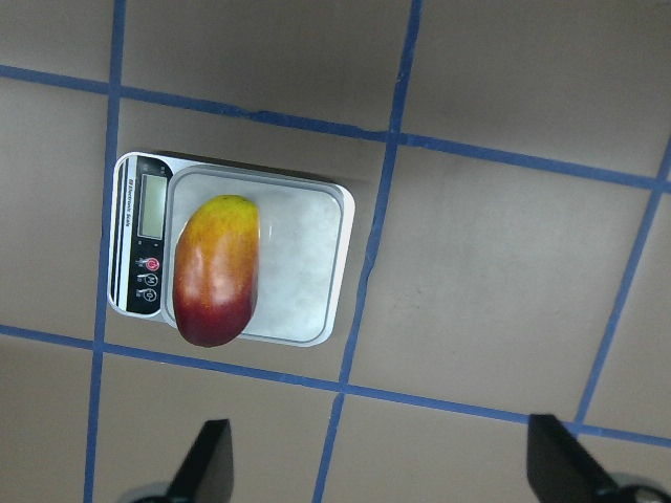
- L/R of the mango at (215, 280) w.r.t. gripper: Left.
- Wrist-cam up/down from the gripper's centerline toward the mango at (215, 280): Up.
